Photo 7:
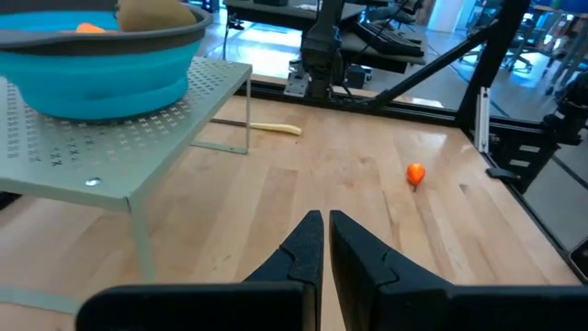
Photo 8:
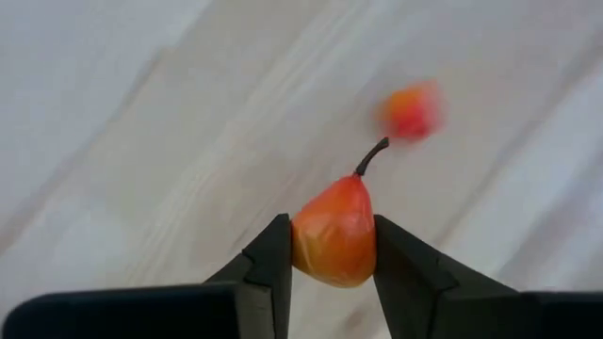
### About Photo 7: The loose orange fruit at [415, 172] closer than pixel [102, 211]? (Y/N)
N.

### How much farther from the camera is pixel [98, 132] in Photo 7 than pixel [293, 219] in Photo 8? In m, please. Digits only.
0.145

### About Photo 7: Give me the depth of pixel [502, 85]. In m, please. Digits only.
3.593

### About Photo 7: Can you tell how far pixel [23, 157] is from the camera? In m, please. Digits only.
0.207

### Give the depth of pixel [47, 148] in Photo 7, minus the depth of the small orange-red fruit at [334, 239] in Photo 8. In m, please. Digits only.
0.131

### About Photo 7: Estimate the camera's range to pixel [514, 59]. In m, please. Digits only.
4.057

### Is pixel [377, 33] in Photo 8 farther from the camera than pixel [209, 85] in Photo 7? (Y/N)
N.

